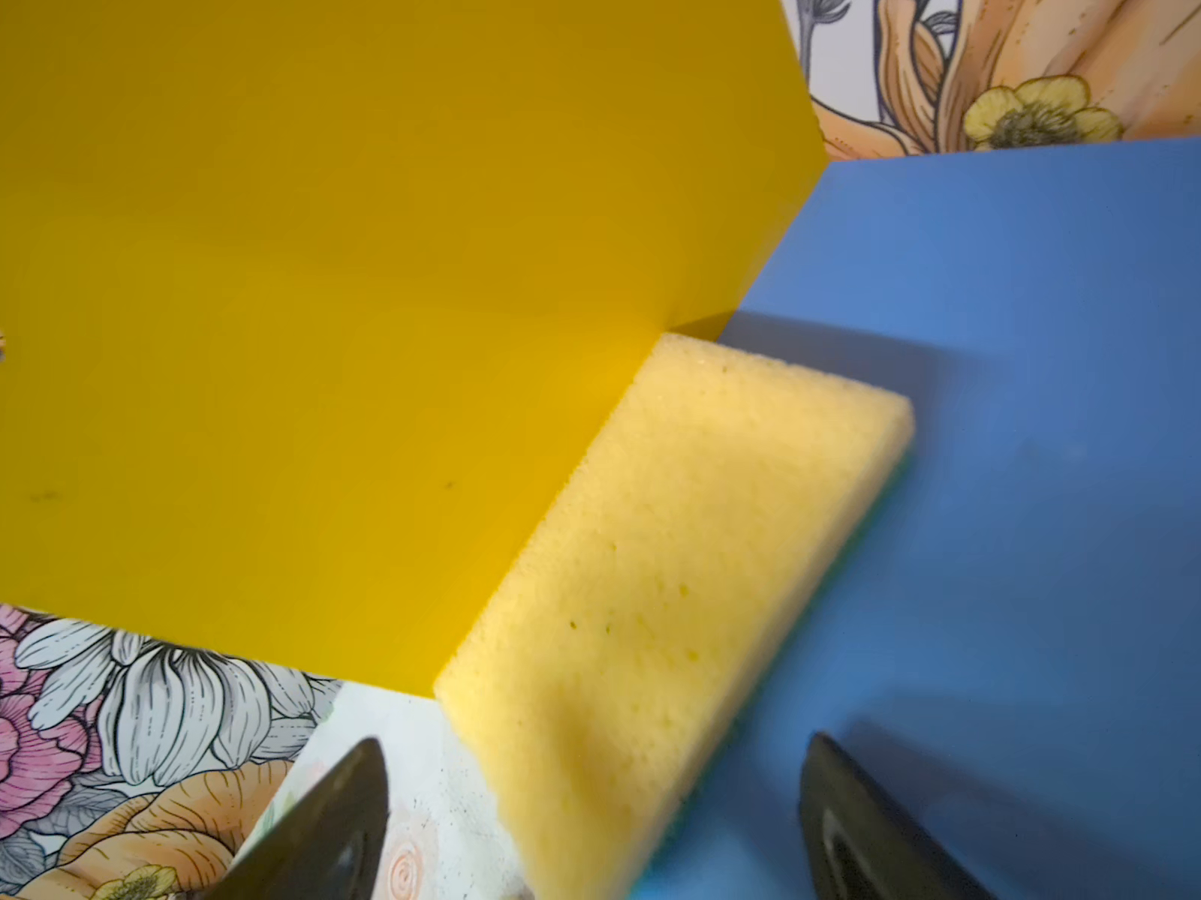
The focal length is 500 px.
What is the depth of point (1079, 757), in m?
0.08
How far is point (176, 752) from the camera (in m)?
0.44
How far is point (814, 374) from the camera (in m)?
0.11
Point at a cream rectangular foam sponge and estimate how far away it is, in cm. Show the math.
Position in the image: (603, 670)
Endpoints: (506, 827), (795, 366)
Size in pixels = sqrt((795 - 506)**2 + (827 - 366)**2) = 544 px
True size ~ 11.6 cm
Depth = focal length * true size / size in pixels = 500 * 11.6 / 544 = 10.7 cm
